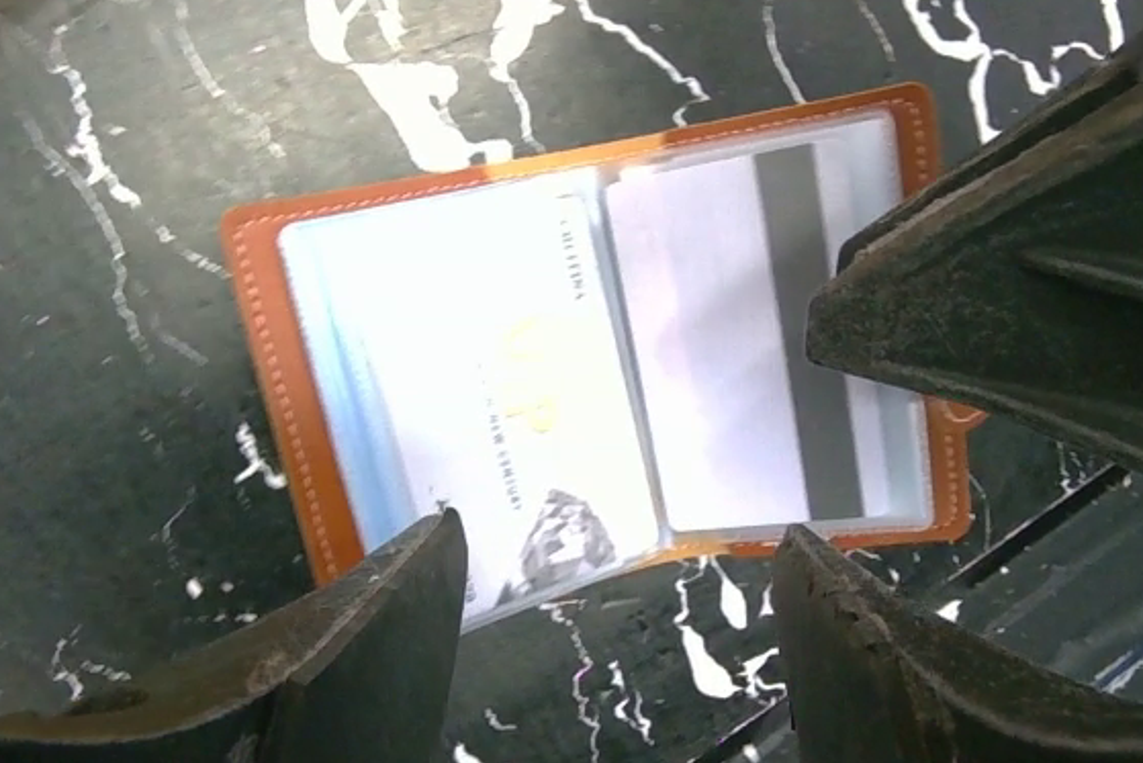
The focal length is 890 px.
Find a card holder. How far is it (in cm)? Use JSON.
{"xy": [524, 320], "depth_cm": 19.9}
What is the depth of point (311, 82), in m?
0.185
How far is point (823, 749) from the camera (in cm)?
11.3
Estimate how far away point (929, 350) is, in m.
0.131
